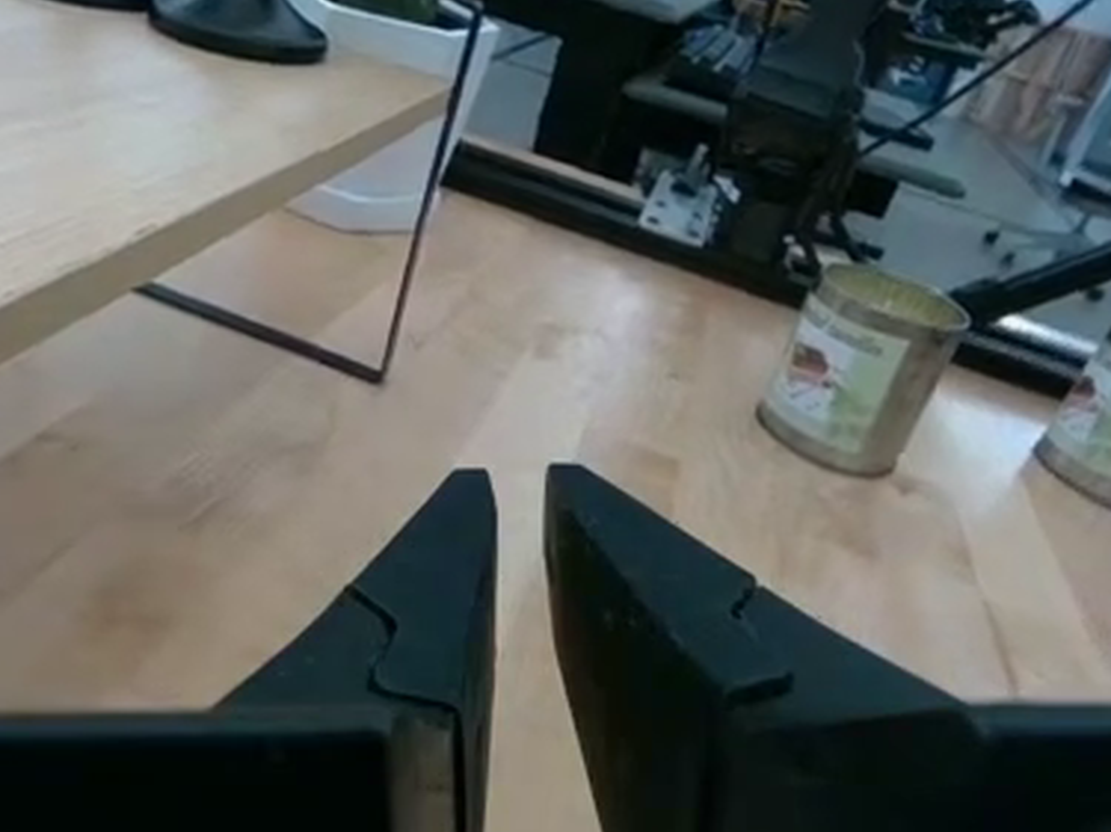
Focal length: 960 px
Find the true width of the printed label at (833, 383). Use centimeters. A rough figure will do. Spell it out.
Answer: Five centimetres.
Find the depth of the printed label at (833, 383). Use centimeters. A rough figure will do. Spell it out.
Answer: Forty-eight centimetres.
